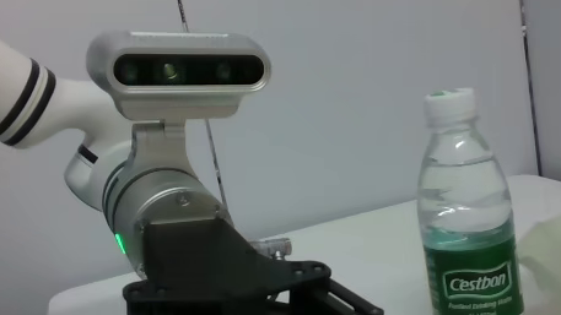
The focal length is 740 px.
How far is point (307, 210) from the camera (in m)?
0.918
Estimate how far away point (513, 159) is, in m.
0.958
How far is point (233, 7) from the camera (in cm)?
84.5
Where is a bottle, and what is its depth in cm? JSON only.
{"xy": [465, 216], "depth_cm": 46.3}
